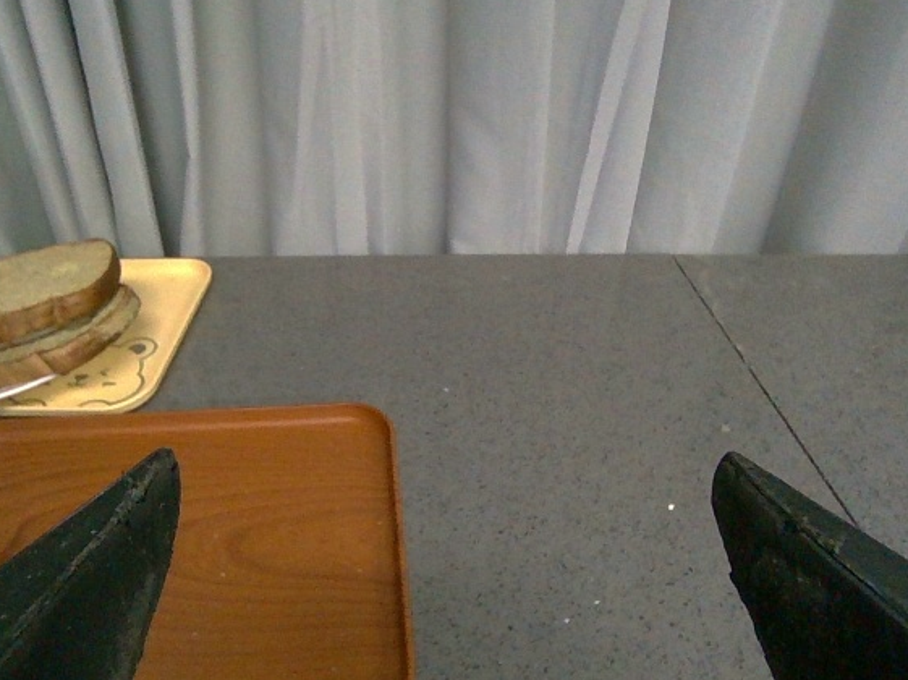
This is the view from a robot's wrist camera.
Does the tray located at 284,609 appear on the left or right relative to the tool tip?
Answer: left
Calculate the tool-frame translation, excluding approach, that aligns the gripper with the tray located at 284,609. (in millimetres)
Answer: 67 millimetres to the left; 233 millimetres down
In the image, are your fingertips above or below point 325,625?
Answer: above
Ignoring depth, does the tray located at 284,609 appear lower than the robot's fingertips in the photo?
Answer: yes
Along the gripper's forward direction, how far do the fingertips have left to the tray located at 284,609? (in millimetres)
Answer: approx. 144 millimetres
